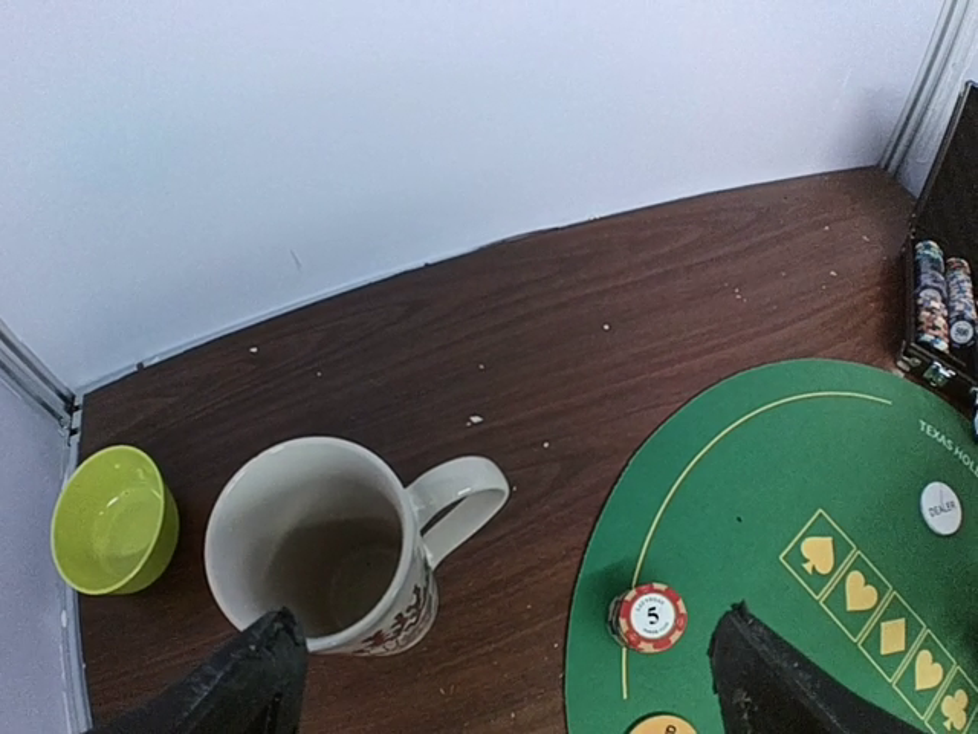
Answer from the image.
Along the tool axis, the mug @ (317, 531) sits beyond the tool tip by 5.8 inches.
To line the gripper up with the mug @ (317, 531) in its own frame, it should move 4.3 inches to the left and 4.1 inches down.
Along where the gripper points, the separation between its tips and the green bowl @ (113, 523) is 6.8 inches.
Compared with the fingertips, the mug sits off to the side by 4.3 inches to the left.
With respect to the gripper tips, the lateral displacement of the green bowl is 12.2 inches to the left.
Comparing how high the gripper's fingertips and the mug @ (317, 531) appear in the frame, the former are lower.
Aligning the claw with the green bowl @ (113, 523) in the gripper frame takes 12.2 inches to the left and 5.8 inches down.
